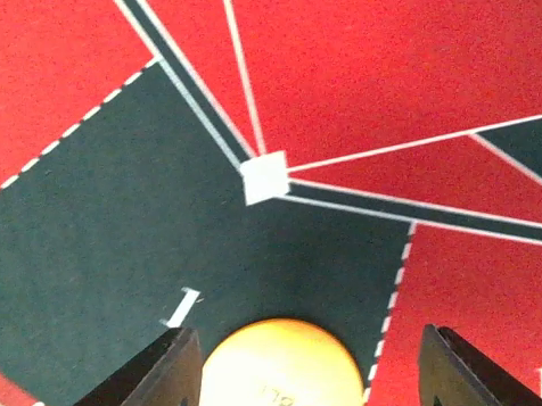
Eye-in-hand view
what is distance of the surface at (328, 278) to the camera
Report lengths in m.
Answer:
Approx. 0.130 m
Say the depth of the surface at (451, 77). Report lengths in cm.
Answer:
Approx. 12.3 cm
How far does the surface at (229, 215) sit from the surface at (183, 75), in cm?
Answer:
Approx. 4.1 cm
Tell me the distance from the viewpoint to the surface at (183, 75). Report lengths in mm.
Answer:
Approx. 125 mm
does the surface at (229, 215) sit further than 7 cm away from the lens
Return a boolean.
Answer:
True
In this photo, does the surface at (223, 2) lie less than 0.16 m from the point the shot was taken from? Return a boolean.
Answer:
True
